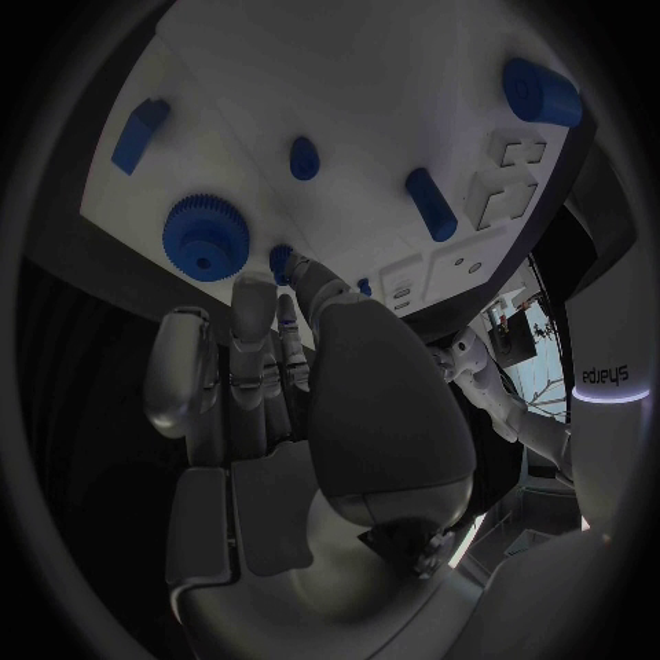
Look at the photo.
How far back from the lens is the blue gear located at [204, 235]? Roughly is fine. roughly 92 mm
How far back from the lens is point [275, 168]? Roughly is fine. roughly 78 mm
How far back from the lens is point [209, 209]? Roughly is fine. roughly 86 mm
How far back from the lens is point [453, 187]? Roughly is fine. roughly 113 mm
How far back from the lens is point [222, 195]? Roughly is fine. roughly 92 mm
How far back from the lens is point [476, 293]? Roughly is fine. roughly 328 mm
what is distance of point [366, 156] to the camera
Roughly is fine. roughly 80 mm
